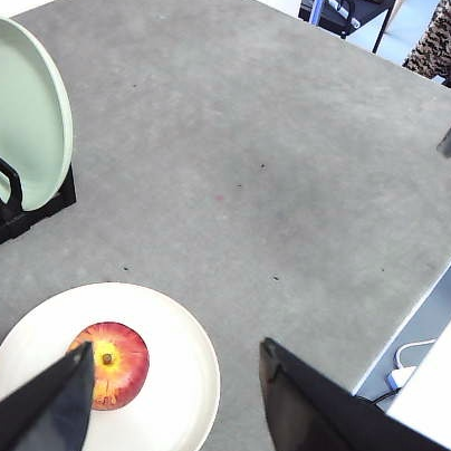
Turned upside down, would this picture show the apple on the gripper's left?
No
To hold on to the apple with a single half-width crop, which side should I cut away, right or left?
Right
